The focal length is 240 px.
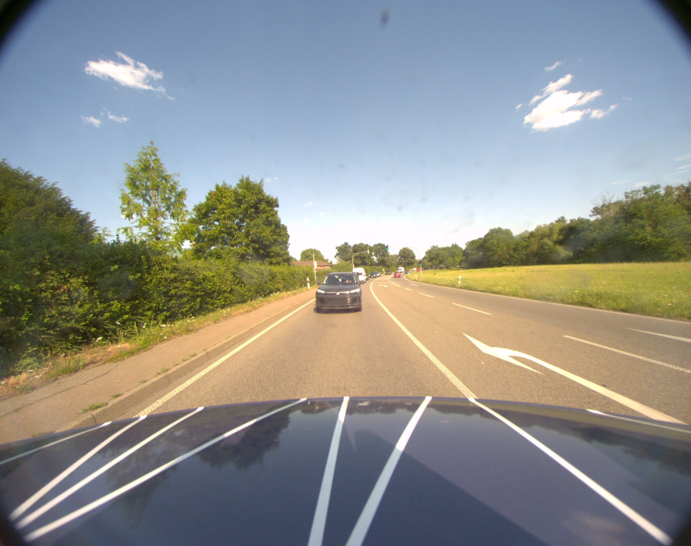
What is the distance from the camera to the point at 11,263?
4181 millimetres

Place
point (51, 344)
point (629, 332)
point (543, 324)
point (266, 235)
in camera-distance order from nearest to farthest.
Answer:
point (51, 344), point (629, 332), point (543, 324), point (266, 235)

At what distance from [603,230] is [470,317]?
2453 inches

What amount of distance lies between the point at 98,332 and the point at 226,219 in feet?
63.4

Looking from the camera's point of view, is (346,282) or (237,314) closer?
(237,314)

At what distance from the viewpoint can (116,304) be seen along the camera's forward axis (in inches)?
215

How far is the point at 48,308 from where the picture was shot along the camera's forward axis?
433 cm

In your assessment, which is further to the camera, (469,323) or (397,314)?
(397,314)

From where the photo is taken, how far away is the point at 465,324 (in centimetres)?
732

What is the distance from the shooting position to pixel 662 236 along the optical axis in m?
40.2

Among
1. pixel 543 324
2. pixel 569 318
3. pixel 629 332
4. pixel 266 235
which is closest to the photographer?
pixel 629 332

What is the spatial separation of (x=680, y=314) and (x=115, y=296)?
14369 millimetres

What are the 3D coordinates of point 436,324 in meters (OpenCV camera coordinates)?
(2.82, 1.53, 7.65)

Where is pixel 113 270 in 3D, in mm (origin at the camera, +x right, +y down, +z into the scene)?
(-5706, -132, 5937)

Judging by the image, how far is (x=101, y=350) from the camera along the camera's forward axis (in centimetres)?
492

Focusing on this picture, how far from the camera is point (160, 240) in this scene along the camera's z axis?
13.5 m

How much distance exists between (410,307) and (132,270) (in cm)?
994

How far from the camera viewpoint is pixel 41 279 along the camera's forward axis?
14.3 feet

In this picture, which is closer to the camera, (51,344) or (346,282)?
(51,344)

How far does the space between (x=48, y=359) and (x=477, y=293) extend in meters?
19.1

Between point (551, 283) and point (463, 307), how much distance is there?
1159 cm

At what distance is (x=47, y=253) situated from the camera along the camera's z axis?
4605 millimetres

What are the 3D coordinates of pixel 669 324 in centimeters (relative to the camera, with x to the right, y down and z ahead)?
(867, 132, 652)
